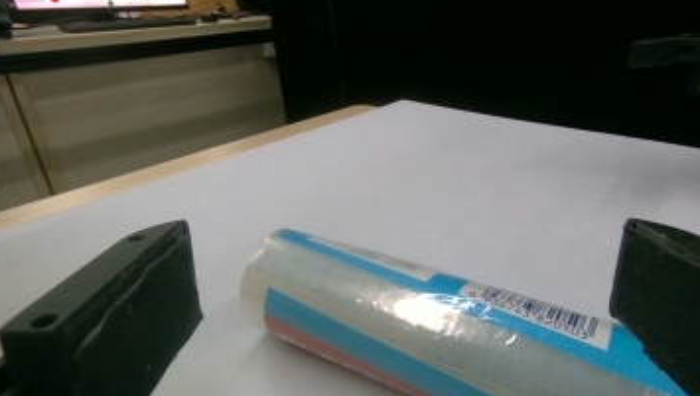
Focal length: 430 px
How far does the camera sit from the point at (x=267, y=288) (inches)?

approx. 8.7 inches

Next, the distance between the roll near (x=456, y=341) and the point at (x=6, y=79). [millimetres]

approx. 1528 millimetres

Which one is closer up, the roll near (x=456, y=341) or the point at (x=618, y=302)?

the point at (x=618, y=302)

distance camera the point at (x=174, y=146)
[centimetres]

approx. 166.1 centimetres

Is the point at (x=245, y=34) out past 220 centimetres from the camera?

no

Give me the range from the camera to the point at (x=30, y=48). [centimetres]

approx. 119.8 centimetres

